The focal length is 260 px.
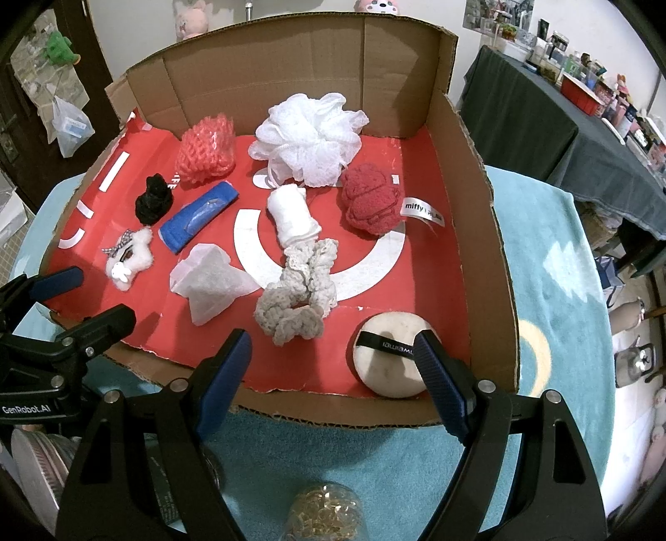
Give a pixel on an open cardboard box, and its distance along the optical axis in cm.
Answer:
(479,233), 12.4 cm

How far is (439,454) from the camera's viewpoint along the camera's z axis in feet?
0.388

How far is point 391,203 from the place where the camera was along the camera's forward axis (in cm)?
16.7

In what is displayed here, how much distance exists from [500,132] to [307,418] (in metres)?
0.918

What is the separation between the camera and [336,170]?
0.198 m

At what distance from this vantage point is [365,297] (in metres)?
0.169

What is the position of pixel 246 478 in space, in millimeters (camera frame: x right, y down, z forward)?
(-54, 135, 114)

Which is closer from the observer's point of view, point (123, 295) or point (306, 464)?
point (306, 464)

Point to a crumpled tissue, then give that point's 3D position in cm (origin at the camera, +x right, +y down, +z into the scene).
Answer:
(208, 279), at (-8.2, 0.9, 15.9)

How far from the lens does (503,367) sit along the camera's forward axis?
0.085 m

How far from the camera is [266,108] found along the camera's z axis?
234 millimetres

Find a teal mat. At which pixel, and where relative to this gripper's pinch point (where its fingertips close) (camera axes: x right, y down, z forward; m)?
(541, 291), offset (0.181, -0.014, 0.037)

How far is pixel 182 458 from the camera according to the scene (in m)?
0.041

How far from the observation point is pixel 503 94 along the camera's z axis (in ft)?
1.799

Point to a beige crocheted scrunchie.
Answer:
(300, 300)

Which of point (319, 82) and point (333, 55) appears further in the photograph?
point (319, 82)

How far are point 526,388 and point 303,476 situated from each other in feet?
0.540

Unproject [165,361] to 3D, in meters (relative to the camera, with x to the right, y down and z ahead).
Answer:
(-0.108, 0.063, 0.134)

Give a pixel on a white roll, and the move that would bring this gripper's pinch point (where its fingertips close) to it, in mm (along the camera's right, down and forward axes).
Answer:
(294, 217), offset (-27, -71, 48)

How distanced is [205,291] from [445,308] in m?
0.156

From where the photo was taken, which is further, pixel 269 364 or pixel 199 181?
pixel 199 181

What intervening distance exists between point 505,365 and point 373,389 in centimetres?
7.4

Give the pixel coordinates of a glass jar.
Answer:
[325, 512]
